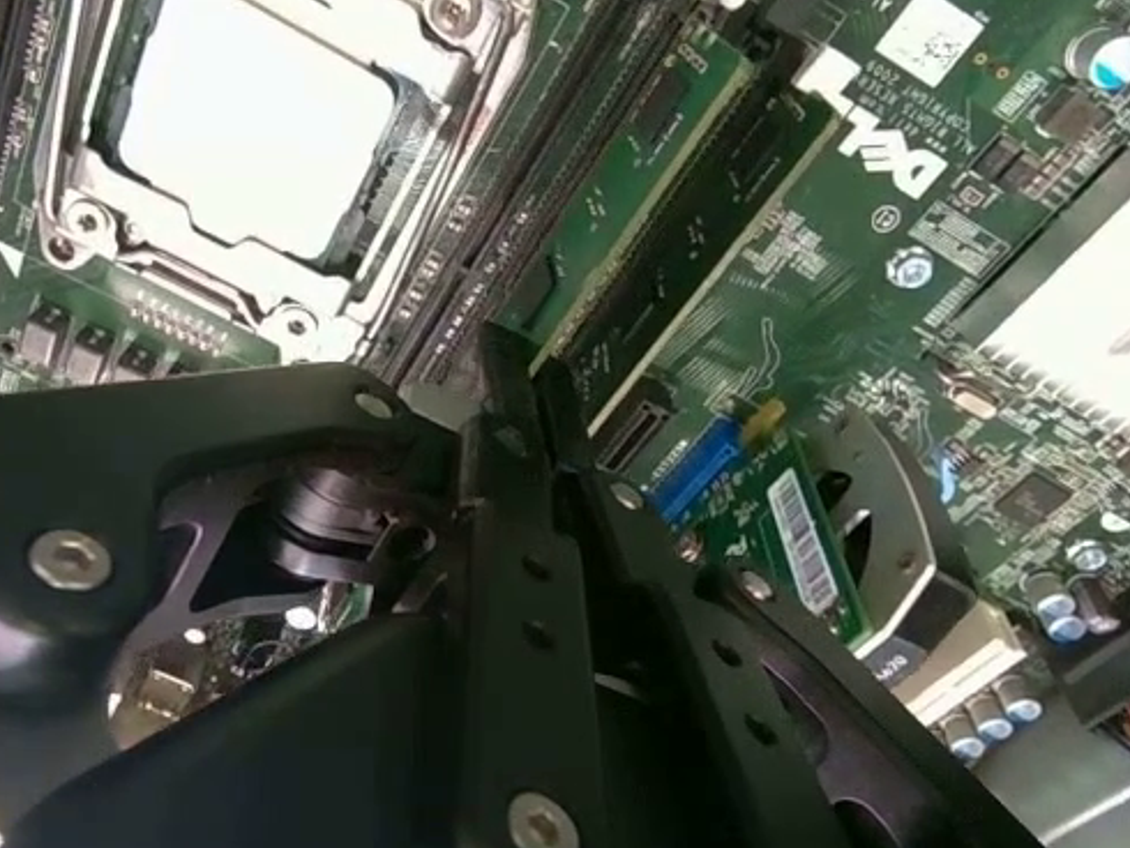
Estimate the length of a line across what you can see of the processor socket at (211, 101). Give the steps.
Real size ≈ 7.8 cm
Opposite edges: (60, 71), (474, 154)
Size in pixels = √((474 − 60)² + (154 − 71)²) = 422 px
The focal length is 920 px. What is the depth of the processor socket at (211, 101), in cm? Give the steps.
Distance from the camera = focal length × real size ÷ size in pixels = 920 × 7.8 ÷ 422 = 17.0 cm
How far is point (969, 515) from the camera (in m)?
0.20
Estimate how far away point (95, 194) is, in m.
0.18
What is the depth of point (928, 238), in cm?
17.1
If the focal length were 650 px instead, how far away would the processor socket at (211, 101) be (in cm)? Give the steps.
Distance from the camera = focal length × real size ÷ size in pixels = 650 × 7.8 ÷ 422 = 12.0 cm
